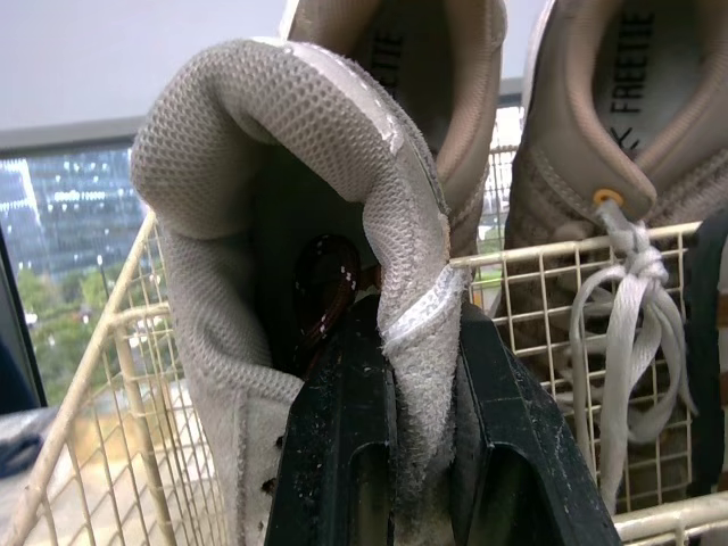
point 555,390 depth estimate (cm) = 15
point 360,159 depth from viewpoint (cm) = 6
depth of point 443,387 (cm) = 7
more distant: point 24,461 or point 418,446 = point 24,461
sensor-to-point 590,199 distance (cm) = 14
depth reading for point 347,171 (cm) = 6
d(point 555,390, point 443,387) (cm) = 10
